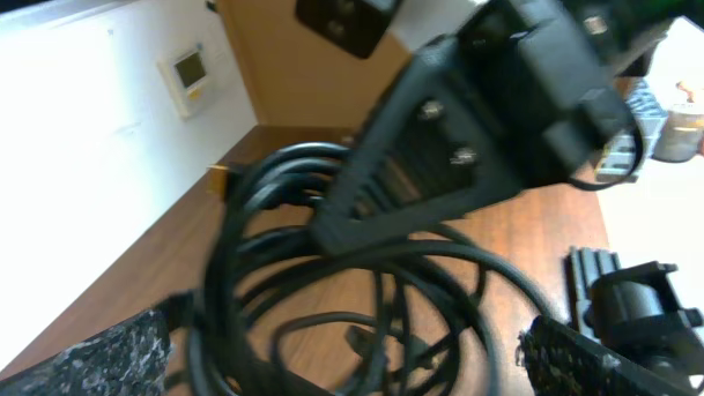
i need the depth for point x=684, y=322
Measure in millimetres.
Approximately 266 millimetres.
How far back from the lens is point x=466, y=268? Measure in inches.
Approximately 21.9 inches.
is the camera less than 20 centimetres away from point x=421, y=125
Yes.
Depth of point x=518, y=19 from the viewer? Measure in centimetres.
Approximately 12.1 centimetres.
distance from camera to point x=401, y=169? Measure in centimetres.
Approximately 14.4 centimetres.
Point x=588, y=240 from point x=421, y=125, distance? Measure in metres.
Approximately 0.551 metres.
